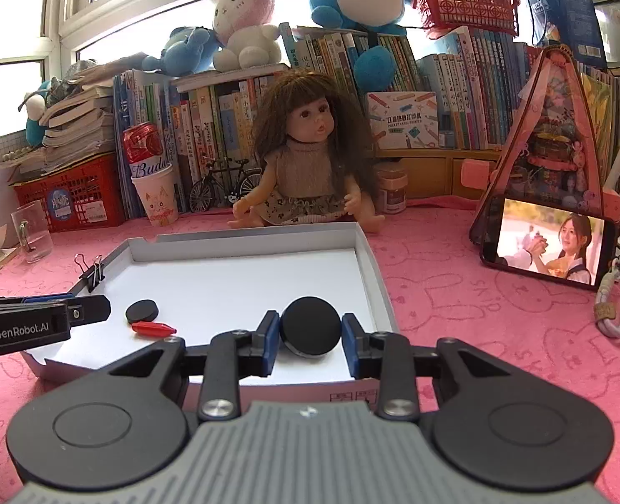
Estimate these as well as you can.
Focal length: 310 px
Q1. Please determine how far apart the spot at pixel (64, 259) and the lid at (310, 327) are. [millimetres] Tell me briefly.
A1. Best guess: 504 millimetres.

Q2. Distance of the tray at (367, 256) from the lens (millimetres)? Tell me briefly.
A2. Roughly 294 millimetres from the viewpoint.

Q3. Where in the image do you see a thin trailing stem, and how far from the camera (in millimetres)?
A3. I can't see the thin trailing stem here.

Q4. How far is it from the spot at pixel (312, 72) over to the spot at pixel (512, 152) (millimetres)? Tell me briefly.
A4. Just about 273 millimetres.

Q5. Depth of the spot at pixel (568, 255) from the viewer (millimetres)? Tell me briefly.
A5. It's about 247 millimetres away.

